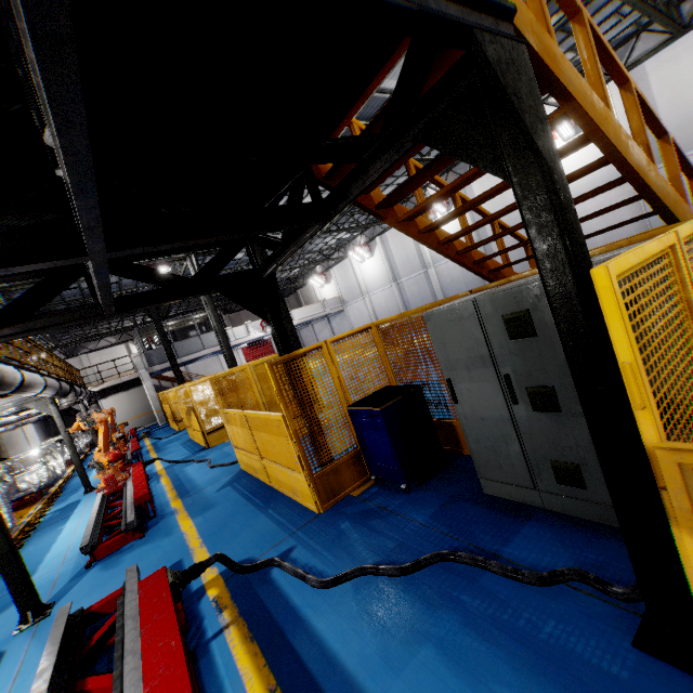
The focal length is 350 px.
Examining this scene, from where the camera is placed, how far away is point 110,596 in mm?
4250

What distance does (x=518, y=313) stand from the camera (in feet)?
9.64

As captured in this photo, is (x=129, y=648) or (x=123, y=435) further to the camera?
(x=123, y=435)

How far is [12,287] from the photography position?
44.1 feet

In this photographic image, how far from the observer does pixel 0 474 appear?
8875mm

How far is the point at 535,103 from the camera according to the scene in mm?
1722

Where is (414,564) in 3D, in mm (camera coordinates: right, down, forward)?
(628, 2024, 3215)

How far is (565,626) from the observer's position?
2.30 metres

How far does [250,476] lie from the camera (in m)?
7.38

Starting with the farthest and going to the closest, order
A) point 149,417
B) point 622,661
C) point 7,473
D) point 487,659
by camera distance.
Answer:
point 149,417 → point 7,473 → point 487,659 → point 622,661

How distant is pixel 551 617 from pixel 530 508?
1.22 m

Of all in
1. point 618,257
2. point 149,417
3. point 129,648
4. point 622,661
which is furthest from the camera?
point 149,417

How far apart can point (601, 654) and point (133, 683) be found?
3.24 meters

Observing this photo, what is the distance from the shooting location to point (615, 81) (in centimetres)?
334

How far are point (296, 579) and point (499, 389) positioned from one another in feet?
9.55

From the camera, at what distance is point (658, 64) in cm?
1320

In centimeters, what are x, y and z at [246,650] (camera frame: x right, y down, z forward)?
(-87, 265, 303)

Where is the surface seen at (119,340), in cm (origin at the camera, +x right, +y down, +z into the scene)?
(-2250, -59, 3438)

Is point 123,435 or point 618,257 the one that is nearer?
point 618,257

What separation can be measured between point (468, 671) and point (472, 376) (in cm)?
228

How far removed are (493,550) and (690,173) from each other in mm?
4967

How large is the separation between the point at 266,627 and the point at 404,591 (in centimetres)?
133

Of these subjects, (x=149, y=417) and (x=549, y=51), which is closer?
(x=549, y=51)
